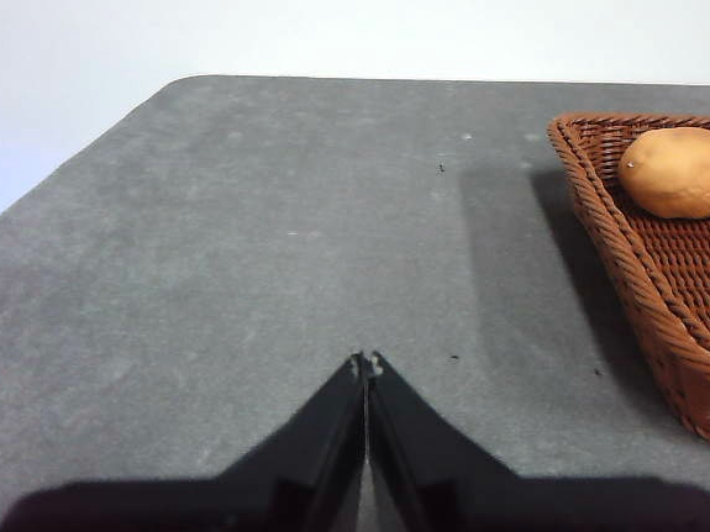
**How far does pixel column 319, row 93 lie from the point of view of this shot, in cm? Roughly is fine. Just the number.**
68

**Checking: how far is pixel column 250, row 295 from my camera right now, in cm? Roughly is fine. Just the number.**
34

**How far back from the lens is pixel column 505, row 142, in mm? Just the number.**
542

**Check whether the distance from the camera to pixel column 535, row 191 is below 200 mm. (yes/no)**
no

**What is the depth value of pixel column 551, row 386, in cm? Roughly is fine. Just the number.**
28

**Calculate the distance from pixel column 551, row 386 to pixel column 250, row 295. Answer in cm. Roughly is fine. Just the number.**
18

